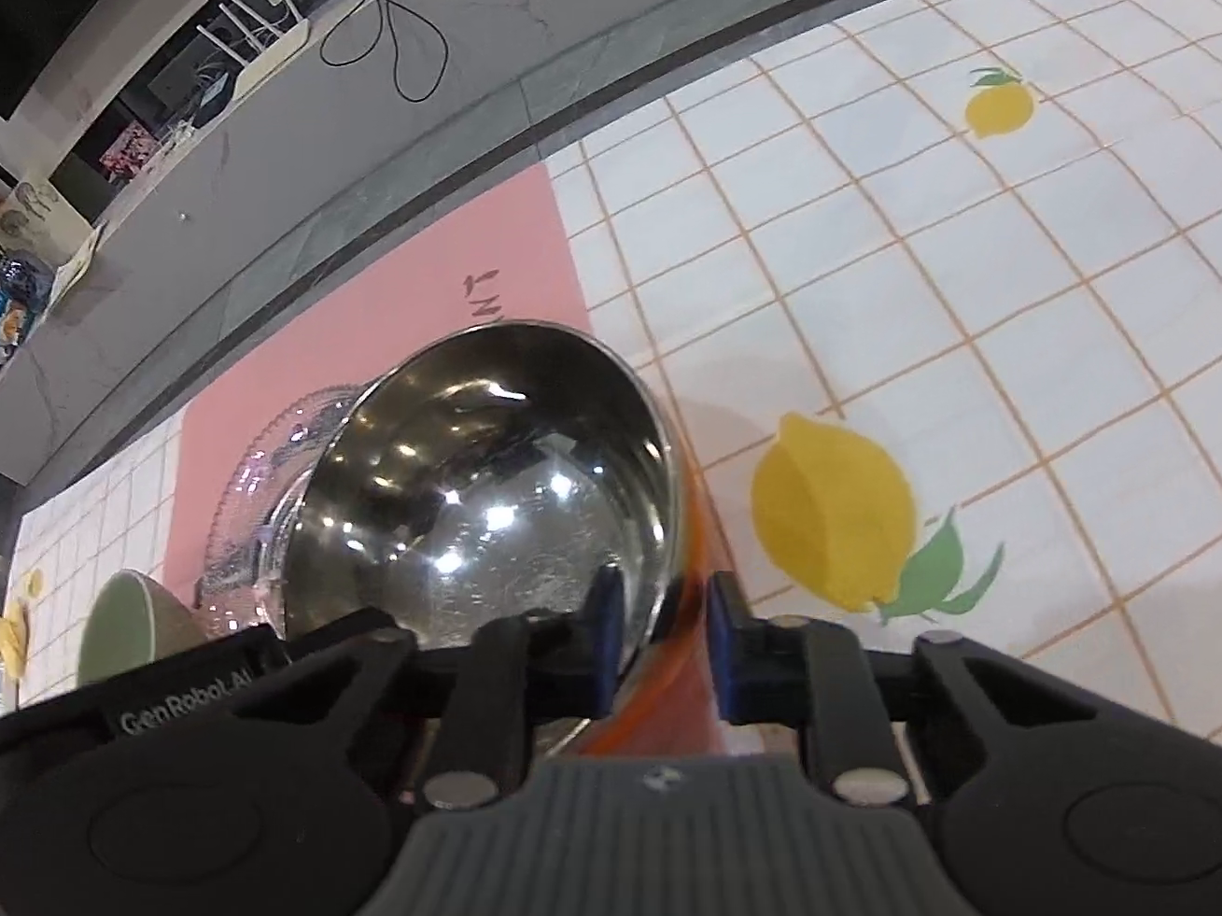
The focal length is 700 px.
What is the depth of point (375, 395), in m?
0.182
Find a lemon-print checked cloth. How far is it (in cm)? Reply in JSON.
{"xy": [1127, 326], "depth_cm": 18.8}
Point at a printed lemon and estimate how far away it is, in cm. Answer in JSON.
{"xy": [831, 502], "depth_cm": 20.3}
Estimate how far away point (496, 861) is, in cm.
4.6
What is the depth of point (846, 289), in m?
0.234
